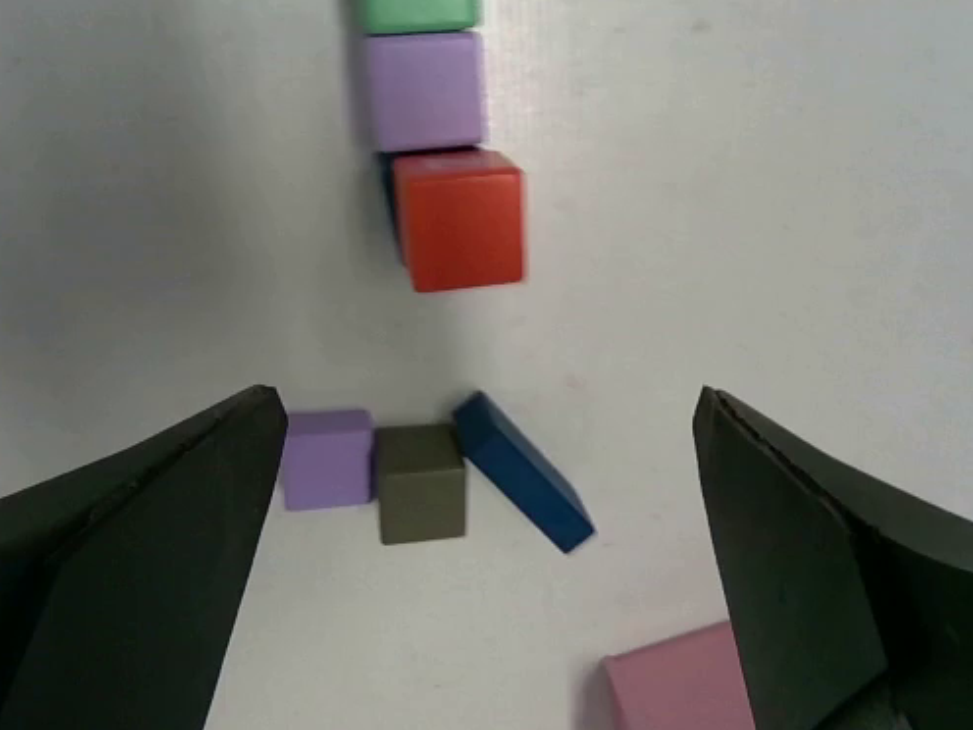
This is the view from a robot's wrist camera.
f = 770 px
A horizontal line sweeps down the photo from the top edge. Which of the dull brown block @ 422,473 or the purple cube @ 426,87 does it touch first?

the purple cube

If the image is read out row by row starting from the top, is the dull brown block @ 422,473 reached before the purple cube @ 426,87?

no

